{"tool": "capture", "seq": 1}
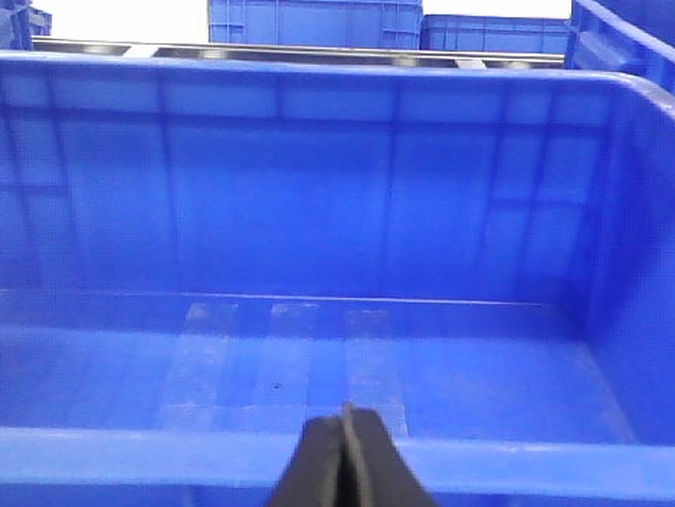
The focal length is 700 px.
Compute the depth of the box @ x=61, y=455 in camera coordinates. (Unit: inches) 6.6 in
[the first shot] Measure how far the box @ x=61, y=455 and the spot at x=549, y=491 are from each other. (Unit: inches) 4.6 in
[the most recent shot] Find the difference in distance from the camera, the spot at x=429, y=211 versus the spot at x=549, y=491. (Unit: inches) 10.4 in
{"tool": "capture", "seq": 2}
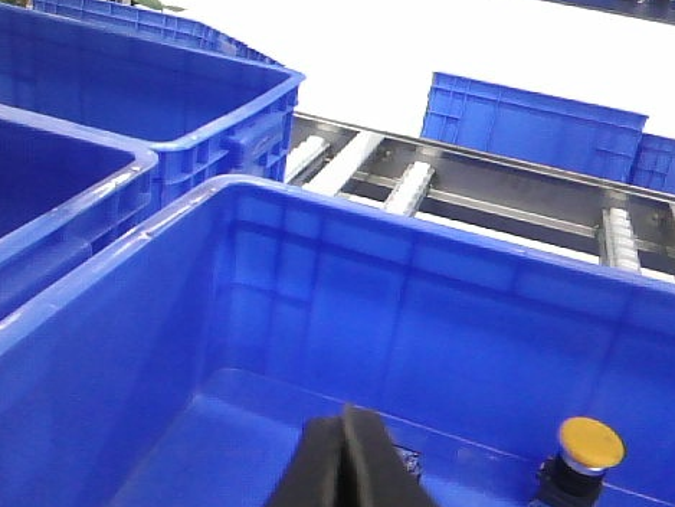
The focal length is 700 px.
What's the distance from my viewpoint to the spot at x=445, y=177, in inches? 42.2 in
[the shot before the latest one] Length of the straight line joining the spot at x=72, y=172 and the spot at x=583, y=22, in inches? 18.3 in
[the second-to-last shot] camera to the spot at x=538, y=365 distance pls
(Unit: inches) 16.2 in
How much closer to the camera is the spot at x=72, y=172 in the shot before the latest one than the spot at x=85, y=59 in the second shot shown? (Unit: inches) 15.1 in
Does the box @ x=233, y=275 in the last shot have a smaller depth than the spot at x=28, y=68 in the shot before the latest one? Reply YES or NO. NO
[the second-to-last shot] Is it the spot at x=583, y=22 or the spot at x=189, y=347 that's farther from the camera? the spot at x=583, y=22
